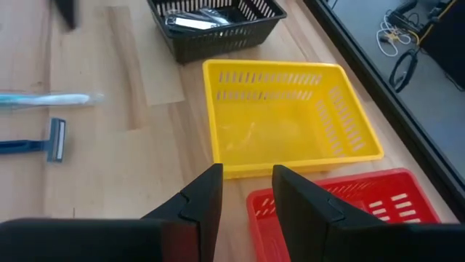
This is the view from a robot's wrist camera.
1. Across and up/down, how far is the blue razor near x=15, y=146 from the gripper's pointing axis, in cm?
Left 20.0 cm, down 2.8 cm
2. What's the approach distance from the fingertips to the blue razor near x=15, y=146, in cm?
Roughly 9.2 cm
